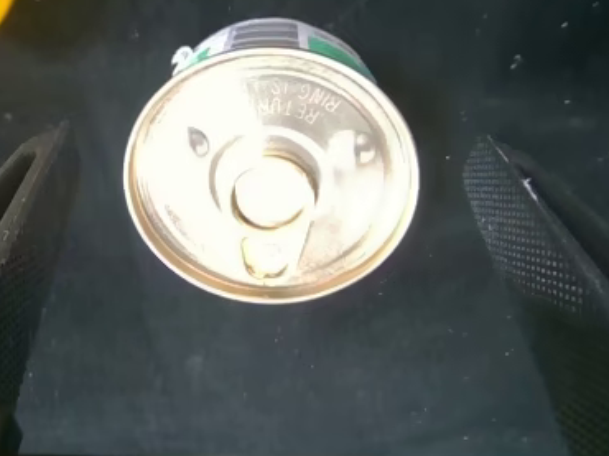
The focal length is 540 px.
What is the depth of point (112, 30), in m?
0.14
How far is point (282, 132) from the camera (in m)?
0.11
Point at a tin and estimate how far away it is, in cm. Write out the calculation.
Pixel: (270, 175)
Edge pixels: (154, 96), (400, 240)
Apparent size = sqrt((400 - 154)^2 + (240 - 96)^2) = 285 px
Physical size ≈ 6.3 cm
Distance from the camera = focal length * physical size / apparent size = 540 * 6.3 / 285 = 11.9 cm
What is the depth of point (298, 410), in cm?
20.7
